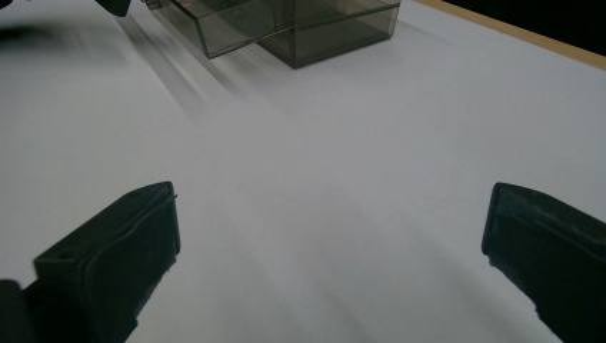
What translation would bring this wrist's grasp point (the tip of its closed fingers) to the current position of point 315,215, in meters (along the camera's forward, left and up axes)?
(0.060, 0.002, -0.015)

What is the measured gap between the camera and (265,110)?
0.790ft

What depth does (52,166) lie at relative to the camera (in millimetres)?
191

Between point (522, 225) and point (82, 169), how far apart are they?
0.730 feet

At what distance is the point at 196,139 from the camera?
214 millimetres

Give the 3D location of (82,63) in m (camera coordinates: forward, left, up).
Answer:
(0.284, 0.202, 0.100)

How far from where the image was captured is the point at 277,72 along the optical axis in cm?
28.5

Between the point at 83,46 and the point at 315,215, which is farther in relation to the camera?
the point at 83,46

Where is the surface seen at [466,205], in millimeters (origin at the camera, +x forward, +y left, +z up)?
(181, -97, -19)

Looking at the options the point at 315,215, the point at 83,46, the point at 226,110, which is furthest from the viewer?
the point at 83,46

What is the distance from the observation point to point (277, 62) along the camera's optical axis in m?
0.298

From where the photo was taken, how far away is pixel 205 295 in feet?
0.456

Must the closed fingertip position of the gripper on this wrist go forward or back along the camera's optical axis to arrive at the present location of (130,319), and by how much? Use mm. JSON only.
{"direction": "back", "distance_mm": 48}

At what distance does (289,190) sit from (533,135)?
0.192m

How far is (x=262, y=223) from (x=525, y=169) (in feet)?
0.579

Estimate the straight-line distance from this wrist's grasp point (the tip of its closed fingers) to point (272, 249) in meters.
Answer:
0.059

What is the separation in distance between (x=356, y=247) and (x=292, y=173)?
0.203 ft

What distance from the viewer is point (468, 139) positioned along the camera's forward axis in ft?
0.738

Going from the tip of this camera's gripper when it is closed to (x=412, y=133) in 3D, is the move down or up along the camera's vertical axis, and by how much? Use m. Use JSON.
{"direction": "up", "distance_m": 0.037}

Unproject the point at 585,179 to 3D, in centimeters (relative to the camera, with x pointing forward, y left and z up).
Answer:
(20.0, -18.4, -0.4)

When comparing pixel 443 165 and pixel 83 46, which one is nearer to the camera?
pixel 443 165

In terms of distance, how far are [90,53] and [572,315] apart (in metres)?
0.380

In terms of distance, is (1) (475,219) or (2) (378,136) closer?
(1) (475,219)

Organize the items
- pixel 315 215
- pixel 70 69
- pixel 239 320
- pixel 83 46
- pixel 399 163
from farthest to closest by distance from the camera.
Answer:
pixel 83 46 > pixel 70 69 > pixel 399 163 > pixel 315 215 > pixel 239 320

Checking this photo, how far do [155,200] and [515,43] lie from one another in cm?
41.7

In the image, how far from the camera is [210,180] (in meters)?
0.188

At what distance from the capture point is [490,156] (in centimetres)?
21.2
